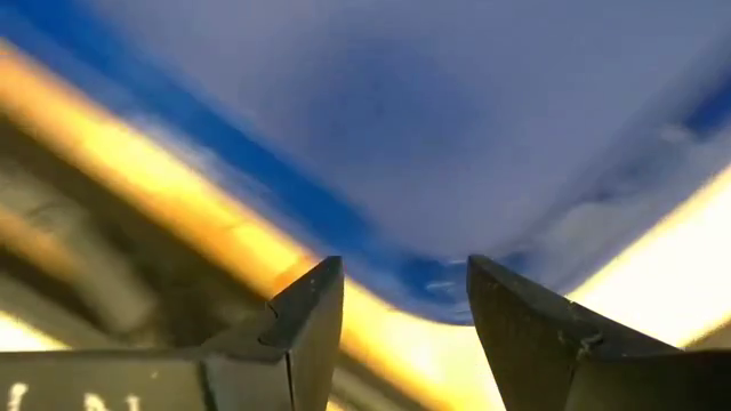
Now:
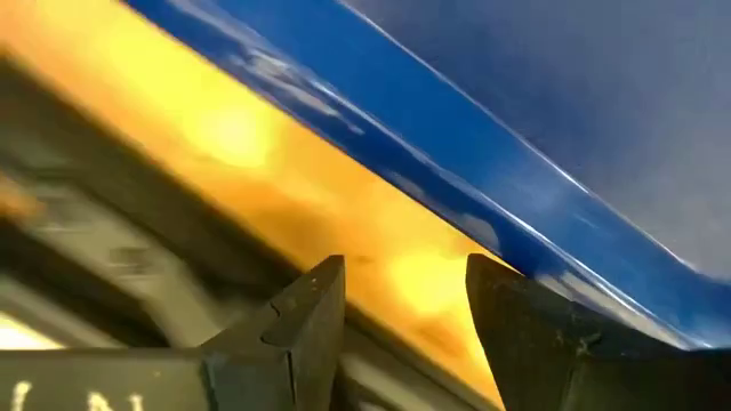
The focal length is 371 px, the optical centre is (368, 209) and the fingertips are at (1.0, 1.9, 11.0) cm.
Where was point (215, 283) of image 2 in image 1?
[129, 249]
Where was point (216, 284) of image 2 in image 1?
[130, 250]
